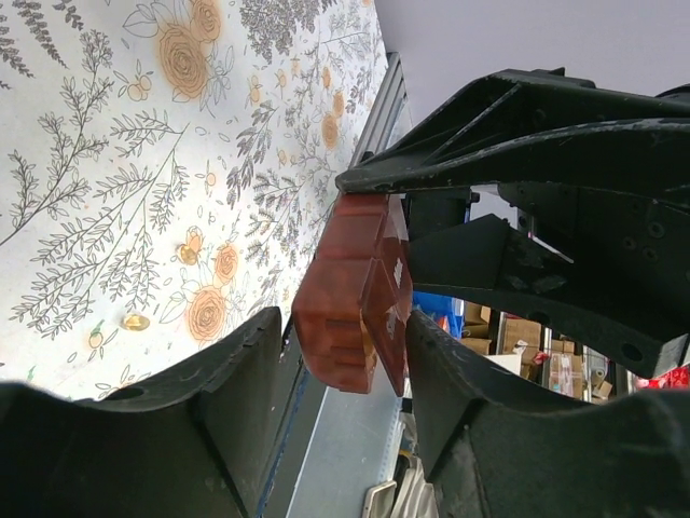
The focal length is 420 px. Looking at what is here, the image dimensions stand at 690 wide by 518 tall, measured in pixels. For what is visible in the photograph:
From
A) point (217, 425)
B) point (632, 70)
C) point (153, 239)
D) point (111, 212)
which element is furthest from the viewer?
point (632, 70)

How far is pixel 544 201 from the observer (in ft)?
0.588

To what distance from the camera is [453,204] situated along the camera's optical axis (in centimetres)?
46.3

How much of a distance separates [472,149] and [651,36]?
1.956 ft

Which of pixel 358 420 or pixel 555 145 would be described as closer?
pixel 555 145

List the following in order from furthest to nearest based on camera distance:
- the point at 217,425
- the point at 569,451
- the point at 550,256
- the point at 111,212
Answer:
the point at 111,212
the point at 550,256
the point at 217,425
the point at 569,451

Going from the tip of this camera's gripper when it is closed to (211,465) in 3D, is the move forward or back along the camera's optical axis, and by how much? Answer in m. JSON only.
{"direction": "back", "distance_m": 0.075}

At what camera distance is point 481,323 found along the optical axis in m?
3.983

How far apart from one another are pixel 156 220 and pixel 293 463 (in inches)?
12.05

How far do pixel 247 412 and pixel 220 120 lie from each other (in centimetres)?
25.9

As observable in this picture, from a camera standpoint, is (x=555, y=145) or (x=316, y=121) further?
(x=316, y=121)

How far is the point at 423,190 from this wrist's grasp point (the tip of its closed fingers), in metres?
0.056

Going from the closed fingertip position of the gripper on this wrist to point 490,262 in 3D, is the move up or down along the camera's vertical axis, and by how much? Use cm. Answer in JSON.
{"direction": "up", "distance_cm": 1.9}

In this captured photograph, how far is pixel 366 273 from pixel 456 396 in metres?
0.055

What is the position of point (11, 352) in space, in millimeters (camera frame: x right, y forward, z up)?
(-153, 190, -41)

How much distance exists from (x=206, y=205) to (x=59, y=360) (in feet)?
0.442

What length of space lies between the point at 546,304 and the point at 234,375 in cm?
12.6

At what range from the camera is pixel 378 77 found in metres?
0.607

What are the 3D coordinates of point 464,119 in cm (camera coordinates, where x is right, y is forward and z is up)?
(4.9, 17.6, 6.0)

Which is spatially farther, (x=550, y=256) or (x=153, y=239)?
(x=153, y=239)

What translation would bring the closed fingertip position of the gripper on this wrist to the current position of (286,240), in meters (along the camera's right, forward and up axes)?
(-0.056, 0.254, 0.041)

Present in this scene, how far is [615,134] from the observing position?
4.53 inches

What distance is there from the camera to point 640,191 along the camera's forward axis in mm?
117

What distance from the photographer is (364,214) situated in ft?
0.513

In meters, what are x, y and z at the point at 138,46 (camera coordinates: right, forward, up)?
(-0.119, 0.238, 0.124)

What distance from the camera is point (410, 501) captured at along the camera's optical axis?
3.383 feet

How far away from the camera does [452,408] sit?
0.272 ft
